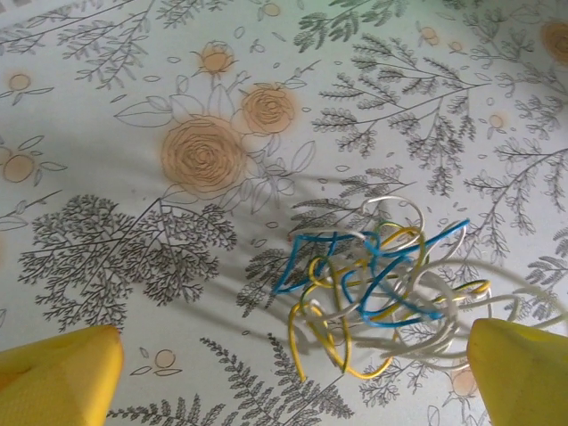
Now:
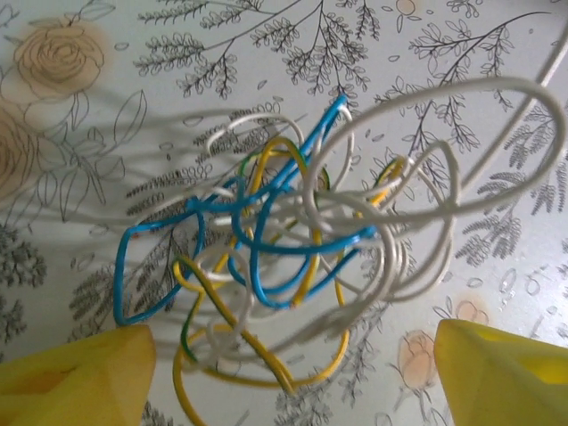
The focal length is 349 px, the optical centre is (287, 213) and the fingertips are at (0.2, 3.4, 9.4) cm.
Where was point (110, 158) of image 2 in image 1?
[286, 179]
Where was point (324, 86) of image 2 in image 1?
[430, 165]
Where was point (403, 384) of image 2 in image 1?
[452, 389]
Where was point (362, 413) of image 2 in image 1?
[419, 401]
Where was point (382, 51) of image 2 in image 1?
[474, 149]
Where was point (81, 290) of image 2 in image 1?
[254, 260]
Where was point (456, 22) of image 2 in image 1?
[531, 140]
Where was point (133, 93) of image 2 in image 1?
[308, 141]
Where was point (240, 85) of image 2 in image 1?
[376, 151]
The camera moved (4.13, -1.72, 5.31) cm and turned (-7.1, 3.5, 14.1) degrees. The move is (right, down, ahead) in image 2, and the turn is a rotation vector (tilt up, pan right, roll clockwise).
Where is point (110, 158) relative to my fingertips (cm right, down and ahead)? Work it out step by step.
In image 1: (286, 179)
Lens distortion: small
With the camera's turn undone = (286, 179) rotated by (7.1, -3.5, -14.1) degrees = (251, 139)
Parallax in x = 251 - 110 = 141 px
Pixels from centre = 251 - 287 = -36 px
Depth = (focal length * move right - pixels from centre * move ahead) / parallax = (349 * 4.13 - (-36) * 5.31) / 141 = (1441.37 - (-191.16)) / 141 = 1632.53 / 141 = 11.6 cm
Right of the camera = (x - centre x) * depth / focal length = (110 - 287) * 11.6 / 349 = -5.9 cm
Down from the camera = (y - centre y) * depth / focal length = (158 - 213) * 11.6 / 349 = -1.8 cm
From the fingertips = (right, down, depth) - fingertips = (-5.9, -1.8, 11.6) - (0.2, 3.4, 9.4) = (-6.1, -5.2, 2.2) cm
If I closed now, would that point be between the fingertips? no
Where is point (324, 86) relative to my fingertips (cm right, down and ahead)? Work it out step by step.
In image 1: (430, 165)
Lens distortion: small
With the camera's turn undone = (430, 165) rotated by (7.1, -3.5, -14.1) degrees = (389, 90)
Parallax in x = 389 - 324 = 65 px
Pixels from centre = 389 - 287 = 102 px
Depth = (focal length * move right - pixels from centre * move ahead) / parallax = (349 * 4.13 - 102 * 5.31) / 65 = (1441.37 - 541.62) / 65 = 899.75 / 65 = 13.8 cm
Right of the camera = (x - centre x) * depth / focal length = (324 - 287) * 13.8 / 349 = 1.5 cm
Down from the camera = (y - centre y) * depth / focal length = (86 - 213) * 13.8 / 349 = -5.0 cm
From the fingertips = (right, down, depth) - fingertips = (1.5, -5.0, 13.8) - (0.2, 3.4, 9.4) = (1.3, -8.4, 4.4) cm
If I closed now, would that point be between the fingertips? no
